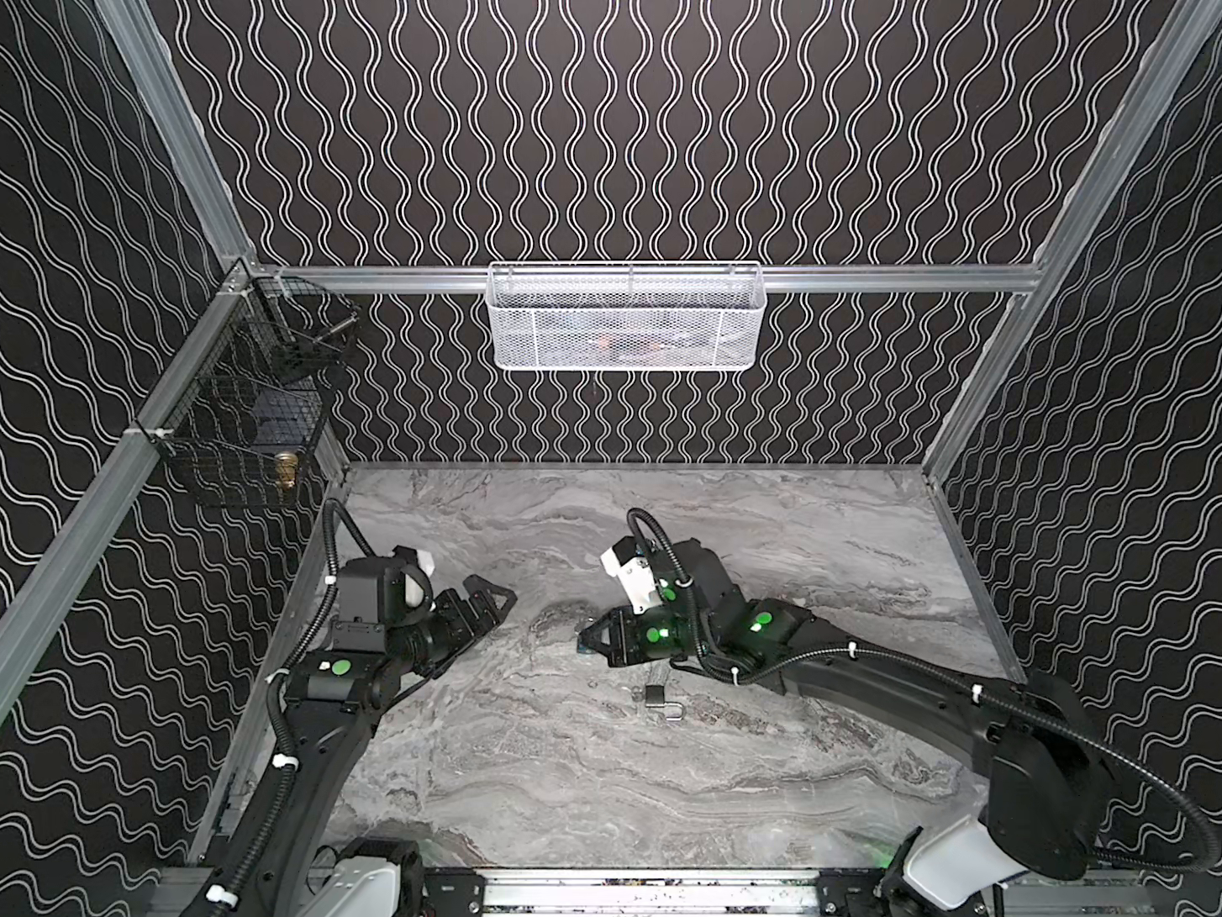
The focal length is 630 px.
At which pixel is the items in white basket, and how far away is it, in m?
(603, 342), 0.975 m
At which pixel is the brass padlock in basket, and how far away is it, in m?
(285, 462), 0.820 m
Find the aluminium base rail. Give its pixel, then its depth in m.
(535, 909), 0.769 m
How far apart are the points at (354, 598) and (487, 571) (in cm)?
48.6
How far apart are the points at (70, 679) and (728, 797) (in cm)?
76.7
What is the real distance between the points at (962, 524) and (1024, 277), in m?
0.443
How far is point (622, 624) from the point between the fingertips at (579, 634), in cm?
10.9
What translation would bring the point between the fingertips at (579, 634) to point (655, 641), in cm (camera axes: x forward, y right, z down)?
-10.0, 8.6, -0.8
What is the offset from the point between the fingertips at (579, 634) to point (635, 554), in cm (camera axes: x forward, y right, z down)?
-5.8, 6.7, -10.2
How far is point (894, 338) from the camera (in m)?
1.052
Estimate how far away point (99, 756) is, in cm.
68.1
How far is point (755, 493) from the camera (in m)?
1.191
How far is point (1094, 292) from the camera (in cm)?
86.6
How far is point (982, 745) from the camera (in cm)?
45.2
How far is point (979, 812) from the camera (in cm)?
53.9
